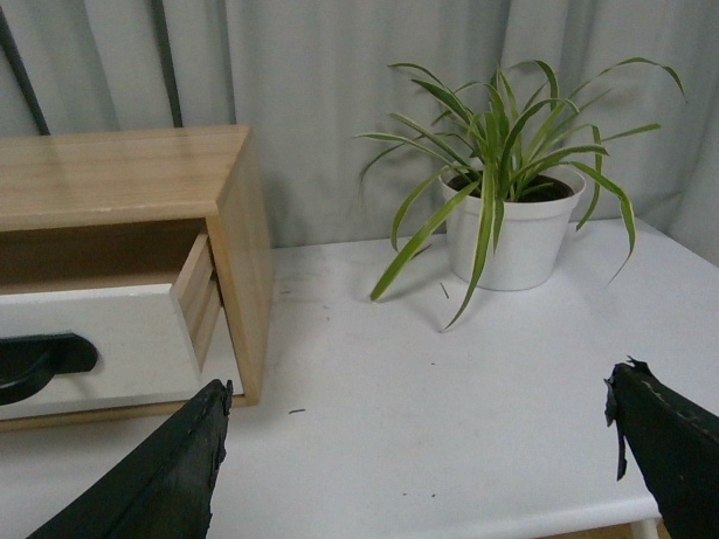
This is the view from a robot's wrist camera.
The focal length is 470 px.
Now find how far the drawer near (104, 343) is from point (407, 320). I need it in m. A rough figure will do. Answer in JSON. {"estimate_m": 0.36}
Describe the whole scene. A wooden cabinet with a white-fronted drawer sits on the left of a white tabletop, and a leafy green and pale-striped plant in a white pot stands toward the back right. Grey curtains hang behind the table. Two dark gripper fingers reach in from the lower corners.
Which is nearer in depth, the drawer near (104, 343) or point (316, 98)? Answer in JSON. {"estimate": "drawer near (104, 343)"}
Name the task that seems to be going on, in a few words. Possibly opening or closing a drawer
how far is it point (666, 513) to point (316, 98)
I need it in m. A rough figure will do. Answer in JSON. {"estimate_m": 0.61}
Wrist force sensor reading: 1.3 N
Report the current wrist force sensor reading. The wrist force sensor reads 1.3 N.
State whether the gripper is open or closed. The gripper is open.
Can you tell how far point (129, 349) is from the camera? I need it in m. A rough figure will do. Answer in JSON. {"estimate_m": 0.28}
